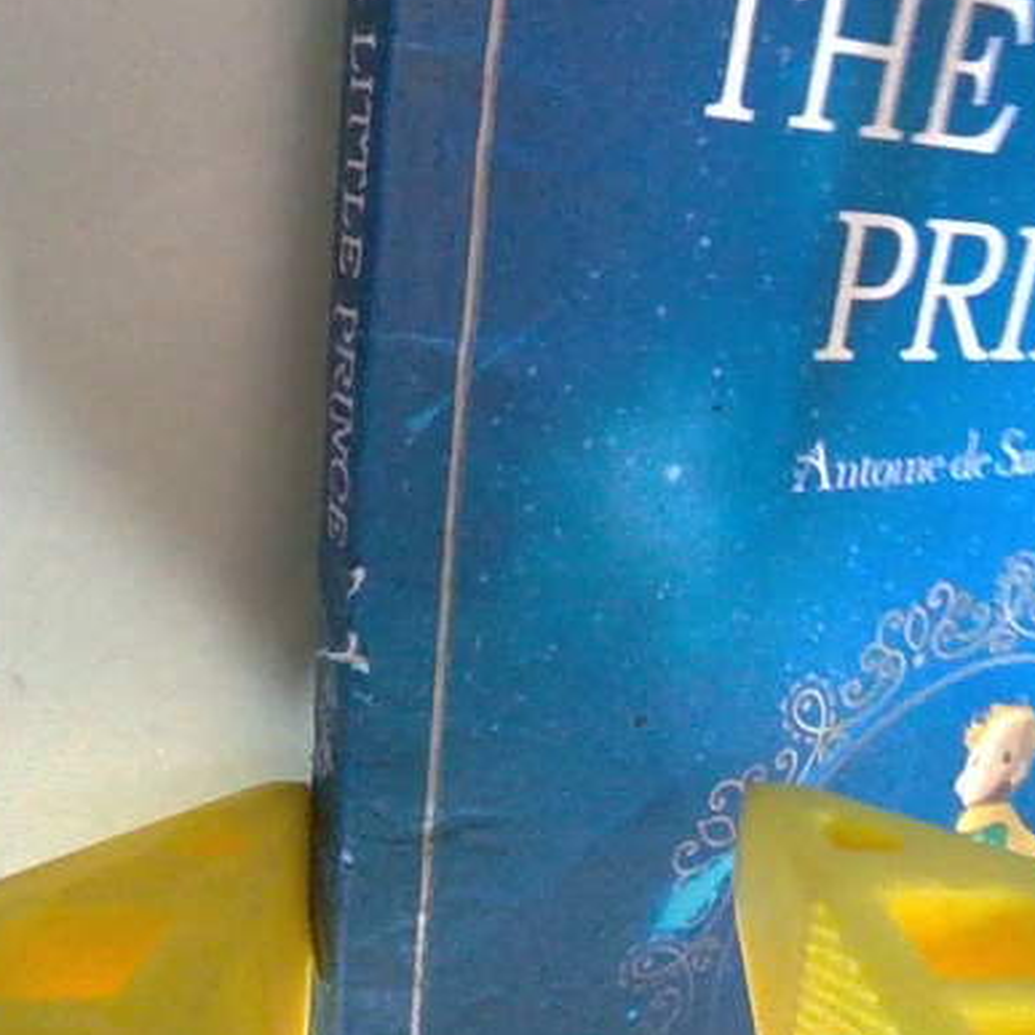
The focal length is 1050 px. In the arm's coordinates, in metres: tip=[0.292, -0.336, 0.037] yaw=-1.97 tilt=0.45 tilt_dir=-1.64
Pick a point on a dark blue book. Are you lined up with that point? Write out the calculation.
Dark blue book: pixel (854, 242)
Going straight down, the gripper lands at: (538, 831)
Gap right in the image ≈ 0.032 m
Gap up in the image ≈ 0.049 m
Image right, in the arm's axes = (cos(yaw), sin(yaw)) = (cos(-1.97), sin(-1.97)) = (-0.389, -0.921)
Image up, in the arm's axes = (-sin(yaw), cos(yaw)) = (0.921, -0.389)
Move = gap right * image right + gap up * image up = 0.032 * (-0.389, -0.921) + 0.049 * (0.921, -0.389) = (0.033, -0.049) m
New position = tip + move = (0.292, -0.336) + (0.033, -0.049) = (0.325, -0.385) m
Distance to move = sqrt(0.033^2 + (-0.049)^2) = 0.059 m
Lined up (within 0.02 m)? 0.059 >= 0.02, so no
